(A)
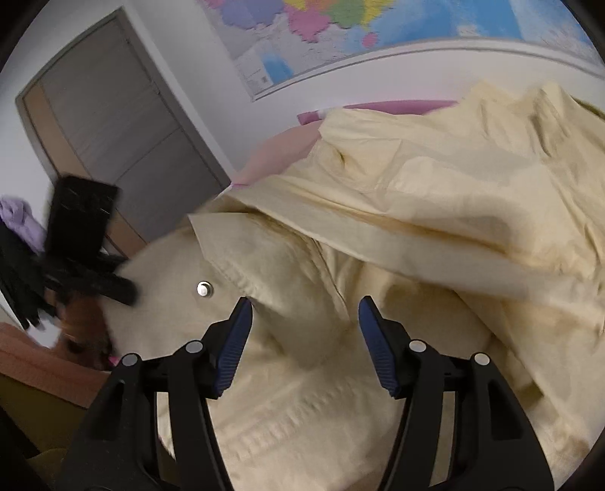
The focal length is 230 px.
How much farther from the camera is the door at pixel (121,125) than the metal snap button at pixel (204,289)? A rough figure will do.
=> Approx. 77 cm
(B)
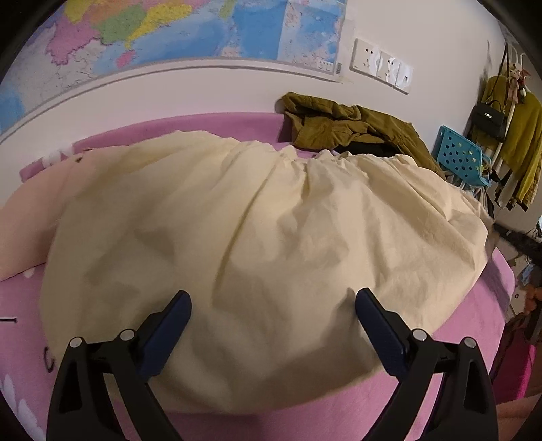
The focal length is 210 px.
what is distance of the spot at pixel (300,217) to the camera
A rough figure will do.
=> Approx. 16 cm
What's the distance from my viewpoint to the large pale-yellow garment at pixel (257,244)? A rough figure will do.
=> Approx. 13 cm
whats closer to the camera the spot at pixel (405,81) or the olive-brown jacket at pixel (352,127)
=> The olive-brown jacket at pixel (352,127)
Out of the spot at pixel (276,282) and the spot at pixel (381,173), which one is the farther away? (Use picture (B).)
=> The spot at pixel (381,173)
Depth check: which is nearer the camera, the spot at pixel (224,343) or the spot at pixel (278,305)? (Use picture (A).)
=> The spot at pixel (224,343)
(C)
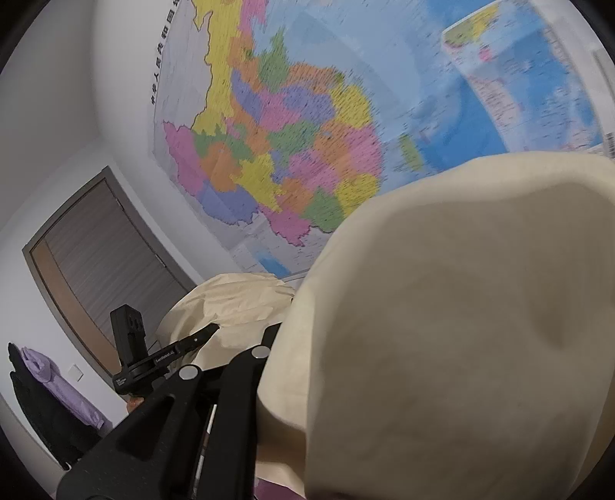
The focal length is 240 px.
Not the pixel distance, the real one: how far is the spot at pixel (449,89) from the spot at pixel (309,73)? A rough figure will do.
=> Approx. 16 cm
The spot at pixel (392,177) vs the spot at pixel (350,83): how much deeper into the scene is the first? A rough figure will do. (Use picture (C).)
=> Approx. 5 cm
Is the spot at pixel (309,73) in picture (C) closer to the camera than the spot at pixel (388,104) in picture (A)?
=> Yes
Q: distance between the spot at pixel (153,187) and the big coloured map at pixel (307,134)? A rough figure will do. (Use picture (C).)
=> Approx. 88 cm
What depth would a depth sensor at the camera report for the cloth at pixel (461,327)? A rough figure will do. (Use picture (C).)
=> Approx. 7 cm
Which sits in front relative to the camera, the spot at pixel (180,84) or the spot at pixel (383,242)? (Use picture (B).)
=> The spot at pixel (383,242)
